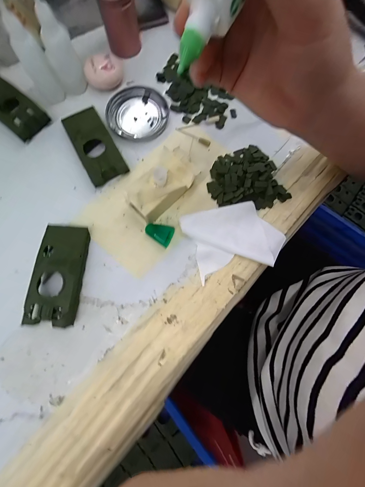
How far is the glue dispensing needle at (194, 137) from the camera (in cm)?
27.1
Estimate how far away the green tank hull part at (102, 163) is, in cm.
25.7
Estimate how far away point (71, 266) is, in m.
0.213
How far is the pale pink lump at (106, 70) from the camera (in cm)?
27.6
